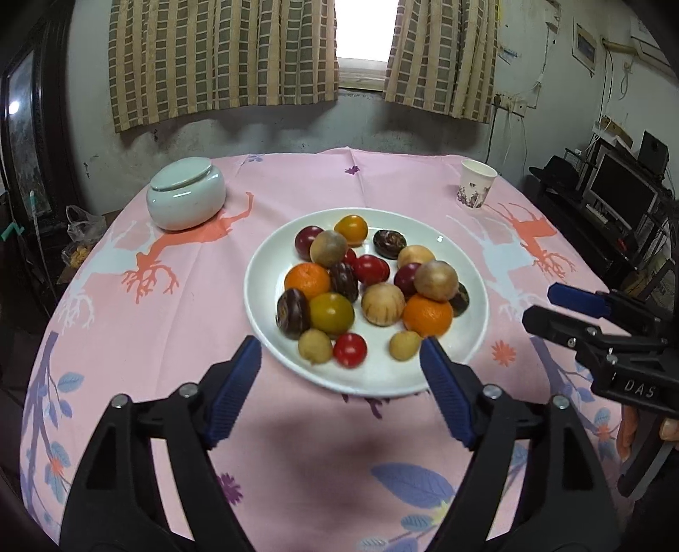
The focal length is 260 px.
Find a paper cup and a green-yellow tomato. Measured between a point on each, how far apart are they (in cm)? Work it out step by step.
Paper cup: pixel (476, 184), depth: about 39.5 cm
Green-yellow tomato: pixel (332, 313), depth: about 21.7 cm
Difference across the image: about 31.0 cm
Depth difference = 39.5 - 21.7 = 17.8 cm
Total distance = sqrt(difference across the image^2 + depth difference^2) = sqrt(31.0^2 + 17.8^2) = 35.7 cm
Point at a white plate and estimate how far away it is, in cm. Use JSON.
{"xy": [263, 314], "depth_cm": 23.2}
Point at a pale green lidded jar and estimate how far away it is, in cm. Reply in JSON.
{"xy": [186, 193], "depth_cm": 31.7}
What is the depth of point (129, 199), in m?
0.916
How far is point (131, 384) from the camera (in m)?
0.173
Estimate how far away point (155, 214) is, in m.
0.319
